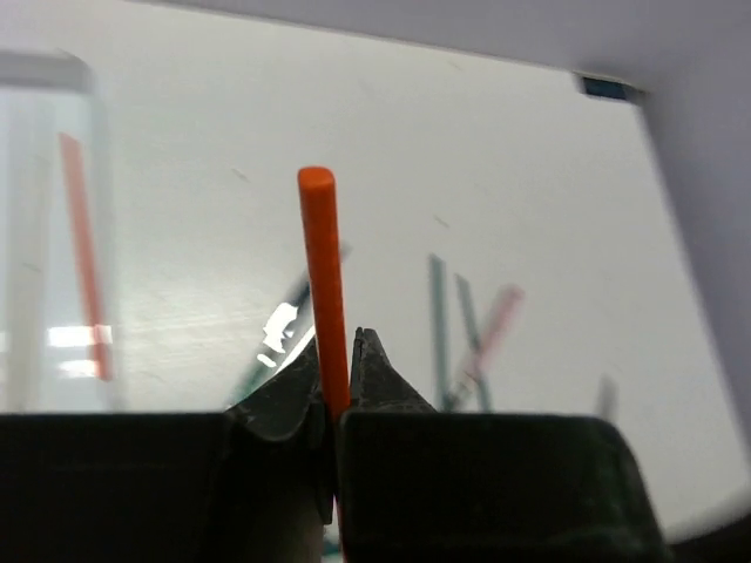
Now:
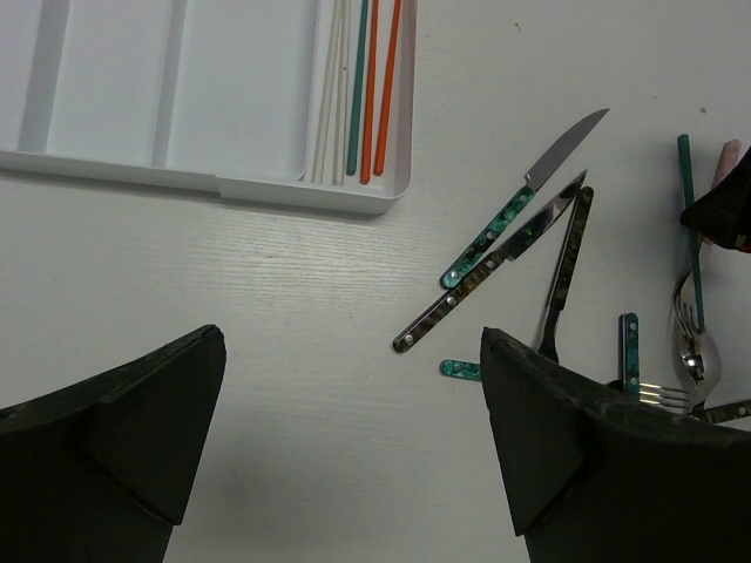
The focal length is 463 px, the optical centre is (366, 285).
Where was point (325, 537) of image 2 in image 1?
out of view
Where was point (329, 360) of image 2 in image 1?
out of view
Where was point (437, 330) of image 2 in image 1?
hidden
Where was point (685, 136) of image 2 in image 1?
[441, 258]
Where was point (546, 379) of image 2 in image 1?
on the gripper
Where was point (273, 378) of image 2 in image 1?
out of view
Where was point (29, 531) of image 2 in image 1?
on the gripper
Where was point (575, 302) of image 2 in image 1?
hidden
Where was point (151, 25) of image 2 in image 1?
out of view
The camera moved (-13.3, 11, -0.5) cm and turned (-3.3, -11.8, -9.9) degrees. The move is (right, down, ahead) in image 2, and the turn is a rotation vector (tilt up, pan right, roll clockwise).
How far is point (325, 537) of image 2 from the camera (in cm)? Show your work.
Match in image 1: out of view, so can't triangulate
Depth: about 32.6 cm
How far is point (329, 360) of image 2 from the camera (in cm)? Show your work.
Match in image 1: out of view, so can't triangulate
Depth: about 34.2 cm
